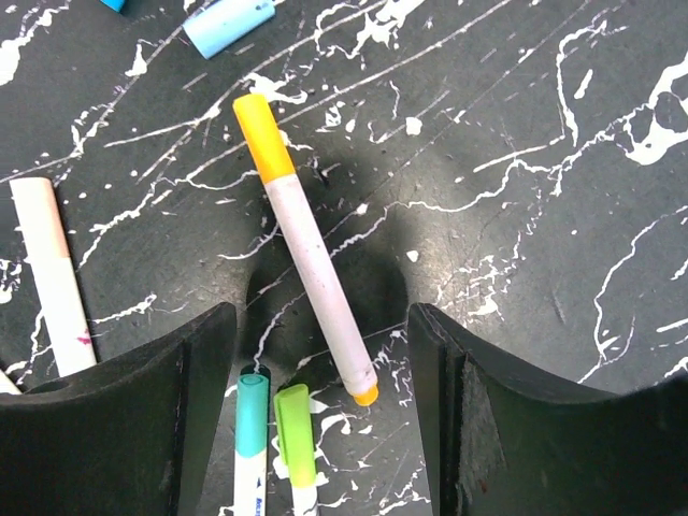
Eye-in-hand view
Q1. At what distance from the camera does the teal cap @ (254, 386) appear, in inches? Roughly is fine. Reply in plain English.
A1. Roughly 6 in from the viewpoint.

Q2. The teal cap @ (254, 386) less wide than 1 in?
A2. yes

